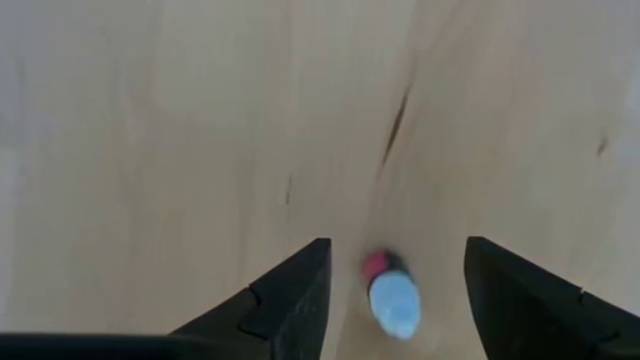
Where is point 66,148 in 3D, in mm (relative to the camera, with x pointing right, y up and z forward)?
(-99, 12, 165)

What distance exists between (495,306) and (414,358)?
115 mm

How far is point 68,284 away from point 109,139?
63 millimetres

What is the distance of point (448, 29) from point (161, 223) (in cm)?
14.1

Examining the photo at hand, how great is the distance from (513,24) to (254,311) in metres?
0.157

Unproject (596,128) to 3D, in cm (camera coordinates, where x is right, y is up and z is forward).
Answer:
(12.2, 2.3, 16.8)

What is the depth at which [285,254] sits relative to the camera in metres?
0.173

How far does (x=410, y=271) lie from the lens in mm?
176

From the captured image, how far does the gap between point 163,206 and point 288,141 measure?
2.27 inches

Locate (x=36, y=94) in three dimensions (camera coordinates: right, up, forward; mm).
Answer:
(-108, 33, 162)

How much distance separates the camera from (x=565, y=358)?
0.193 feet

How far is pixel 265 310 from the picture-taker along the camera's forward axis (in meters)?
0.065

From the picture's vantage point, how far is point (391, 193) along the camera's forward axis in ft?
0.559

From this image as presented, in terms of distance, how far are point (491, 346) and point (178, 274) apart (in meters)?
0.132

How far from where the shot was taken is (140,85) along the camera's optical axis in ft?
0.532

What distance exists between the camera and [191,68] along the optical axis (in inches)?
6.36

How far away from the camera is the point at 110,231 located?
0.170m

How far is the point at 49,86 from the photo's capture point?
6.37 inches
